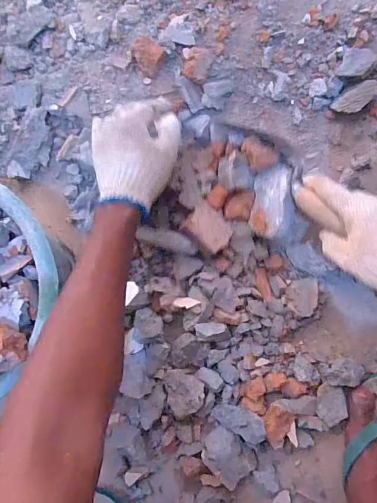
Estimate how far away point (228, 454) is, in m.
0.460
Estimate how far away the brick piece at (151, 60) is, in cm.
50.3
